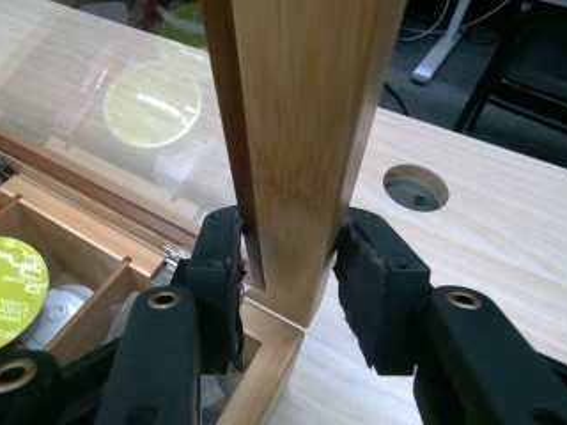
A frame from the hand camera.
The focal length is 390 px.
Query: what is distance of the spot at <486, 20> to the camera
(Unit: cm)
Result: About 178.6 centimeters
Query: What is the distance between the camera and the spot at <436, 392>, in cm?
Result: About 7.0 centimeters
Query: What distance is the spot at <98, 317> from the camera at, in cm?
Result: About 15.2 centimeters
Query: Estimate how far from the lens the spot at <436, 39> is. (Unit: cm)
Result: About 178.3 centimeters
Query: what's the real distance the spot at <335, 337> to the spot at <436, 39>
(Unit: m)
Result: About 1.895 meters
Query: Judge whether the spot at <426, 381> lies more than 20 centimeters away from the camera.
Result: No
